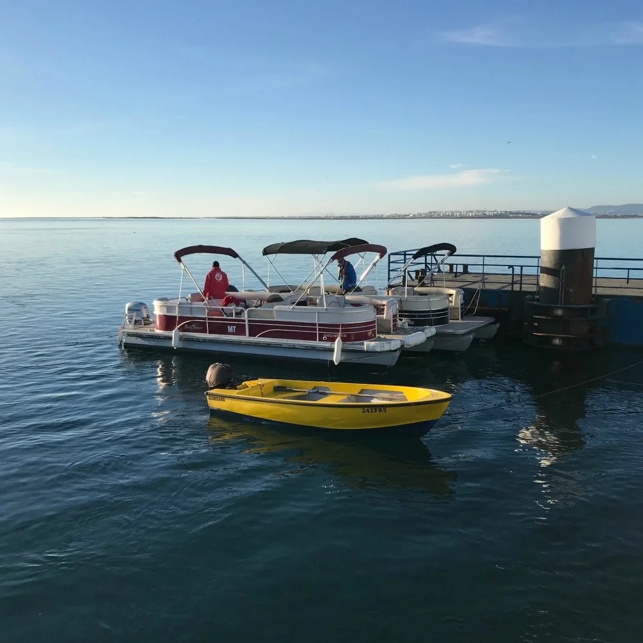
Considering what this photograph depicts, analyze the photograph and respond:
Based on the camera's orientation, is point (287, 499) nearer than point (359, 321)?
Yes

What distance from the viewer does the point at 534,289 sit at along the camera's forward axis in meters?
24.5

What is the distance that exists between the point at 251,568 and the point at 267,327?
12.0 metres

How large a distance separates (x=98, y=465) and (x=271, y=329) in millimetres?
8803

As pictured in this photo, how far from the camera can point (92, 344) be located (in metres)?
24.1

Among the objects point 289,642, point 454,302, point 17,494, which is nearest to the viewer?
point 289,642

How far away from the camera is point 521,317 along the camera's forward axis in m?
23.4

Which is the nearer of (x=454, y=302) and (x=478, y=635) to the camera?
(x=478, y=635)

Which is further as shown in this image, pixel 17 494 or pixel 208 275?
pixel 208 275

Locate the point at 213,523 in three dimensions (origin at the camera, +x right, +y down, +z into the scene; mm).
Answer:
(-1817, 3381, 9602)

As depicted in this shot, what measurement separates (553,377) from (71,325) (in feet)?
73.4

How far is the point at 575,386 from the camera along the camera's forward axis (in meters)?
17.3

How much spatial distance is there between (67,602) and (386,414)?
7153 mm

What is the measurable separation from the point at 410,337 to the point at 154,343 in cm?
1006

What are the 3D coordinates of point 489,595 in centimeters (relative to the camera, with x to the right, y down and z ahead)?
(224, 365, 762)

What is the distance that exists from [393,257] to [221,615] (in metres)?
63.7

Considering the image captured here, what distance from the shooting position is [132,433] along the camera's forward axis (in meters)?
13.9

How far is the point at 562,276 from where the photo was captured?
2064cm

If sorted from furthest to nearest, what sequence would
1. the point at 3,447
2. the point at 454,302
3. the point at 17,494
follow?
the point at 454,302 > the point at 3,447 > the point at 17,494

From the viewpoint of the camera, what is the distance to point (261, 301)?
21.5 meters

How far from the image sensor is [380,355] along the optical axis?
18.1 metres

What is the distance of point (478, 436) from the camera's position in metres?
13.4

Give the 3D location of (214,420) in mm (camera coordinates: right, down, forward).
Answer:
(-2729, 2532, 14594)
